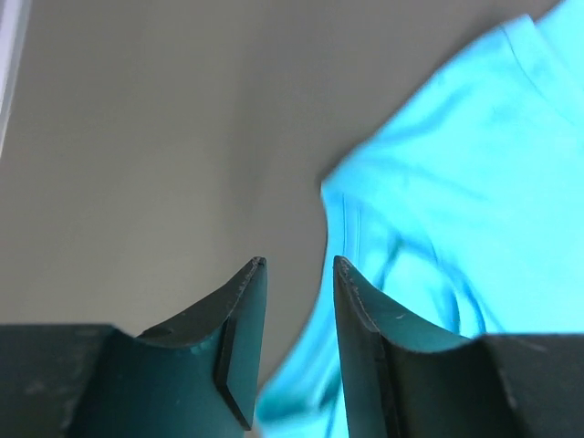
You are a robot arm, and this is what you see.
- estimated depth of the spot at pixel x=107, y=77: 22 cm
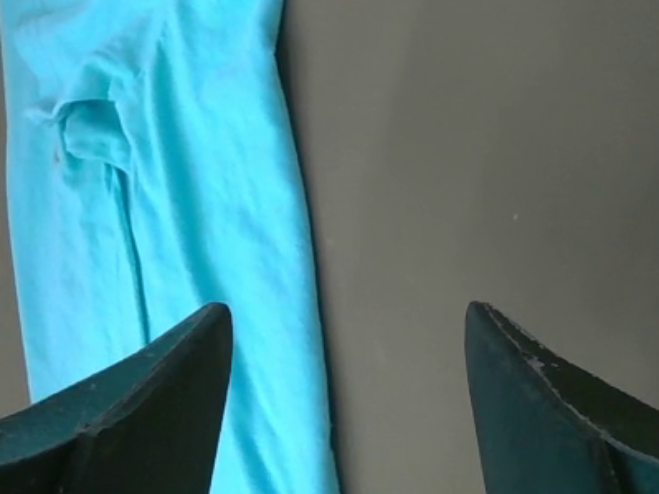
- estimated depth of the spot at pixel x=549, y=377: 10 cm
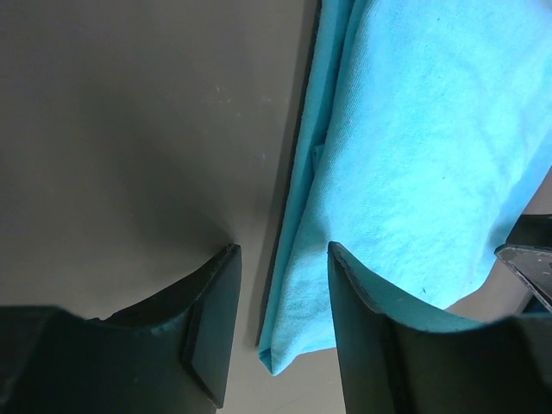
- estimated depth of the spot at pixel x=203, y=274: 10 cm
